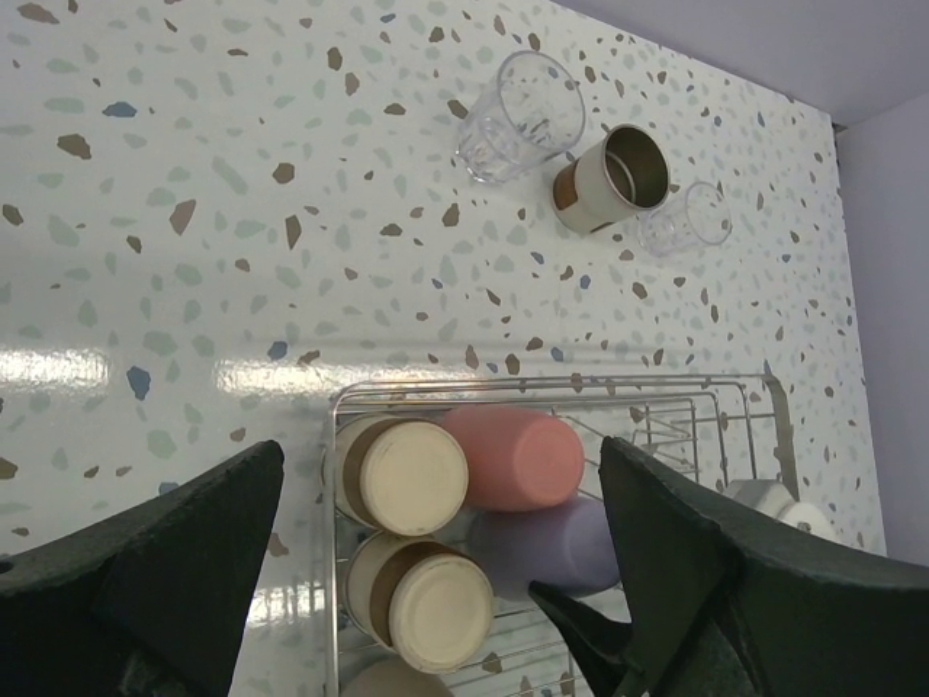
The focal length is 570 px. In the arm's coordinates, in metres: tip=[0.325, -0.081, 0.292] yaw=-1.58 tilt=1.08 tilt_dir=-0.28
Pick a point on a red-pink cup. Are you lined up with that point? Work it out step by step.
Red-pink cup: at (524, 453)
Where the gripper would land if lowered vertically: (277, 451)
Error right in the picture: about 0.121 m
Error up in the picture: about -0.001 m
Picture right, in the arm's axes = (cos(yaw), sin(yaw)) = (cos(-1.58), sin(-1.58)) = (-0.009, -1.000)
Picture up, in the arm's axes = (-sin(yaw), cos(yaw)) = (1.000, -0.009)
Move = error right * picture right + error up * picture up = 0.121 * (-0.009, -1.000) + (-0.001) * (1.000, -0.009) = (-0.002, -0.121) m
Target = tip + move = (0.325, -0.081) + (-0.002, -0.121) = (0.323, -0.202) m
Length of the move = sqrt((-0.002)^2 + (-0.121)^2) = 0.121 m
Lined up (within 0.02 m)? 0.121 >= 0.02, so no
